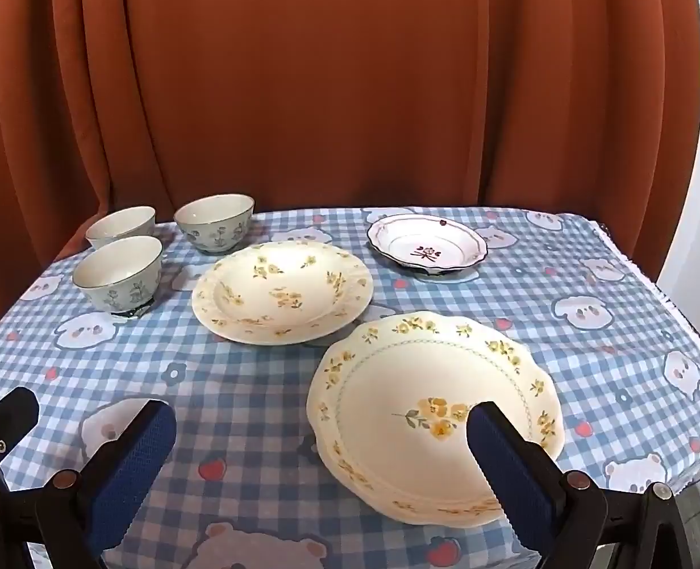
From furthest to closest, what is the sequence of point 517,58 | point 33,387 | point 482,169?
point 482,169
point 517,58
point 33,387

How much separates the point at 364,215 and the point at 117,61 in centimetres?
54.2

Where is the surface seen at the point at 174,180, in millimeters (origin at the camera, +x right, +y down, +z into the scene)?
(-330, -203, 586)

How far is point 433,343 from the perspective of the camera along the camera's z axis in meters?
0.340

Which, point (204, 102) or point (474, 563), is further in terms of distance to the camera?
point (204, 102)

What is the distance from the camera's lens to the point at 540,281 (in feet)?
1.590

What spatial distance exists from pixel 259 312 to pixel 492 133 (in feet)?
1.857

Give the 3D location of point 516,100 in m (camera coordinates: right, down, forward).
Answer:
(0.333, -0.363, 0.564)

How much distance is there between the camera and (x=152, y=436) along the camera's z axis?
82mm

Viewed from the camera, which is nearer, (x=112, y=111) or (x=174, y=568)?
(x=174, y=568)

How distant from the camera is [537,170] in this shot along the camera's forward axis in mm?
653

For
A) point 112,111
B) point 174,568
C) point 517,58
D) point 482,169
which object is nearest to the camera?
point 174,568

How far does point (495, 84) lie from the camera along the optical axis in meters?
0.551

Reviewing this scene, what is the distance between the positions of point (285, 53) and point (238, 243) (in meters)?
0.334

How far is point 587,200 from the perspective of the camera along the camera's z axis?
0.701 m

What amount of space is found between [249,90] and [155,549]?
626 mm

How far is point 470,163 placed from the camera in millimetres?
625

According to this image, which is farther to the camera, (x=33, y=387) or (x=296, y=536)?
(x=33, y=387)

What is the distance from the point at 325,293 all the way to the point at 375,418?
0.182m

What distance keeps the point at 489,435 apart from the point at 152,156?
0.663 meters

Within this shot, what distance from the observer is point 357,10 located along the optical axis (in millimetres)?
449

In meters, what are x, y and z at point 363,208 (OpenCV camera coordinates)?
(0.027, -0.145, 0.664)

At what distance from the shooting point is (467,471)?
0.775ft
